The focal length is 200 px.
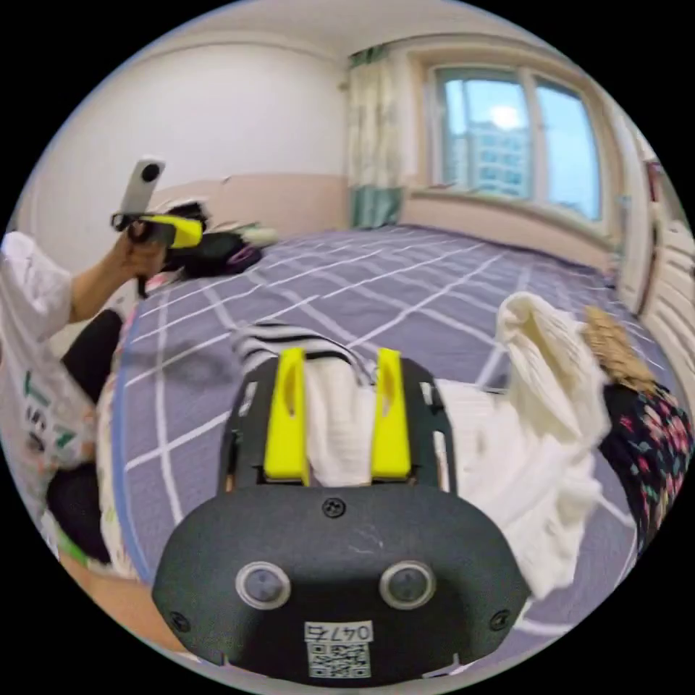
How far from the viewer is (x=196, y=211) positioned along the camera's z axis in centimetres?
65.8
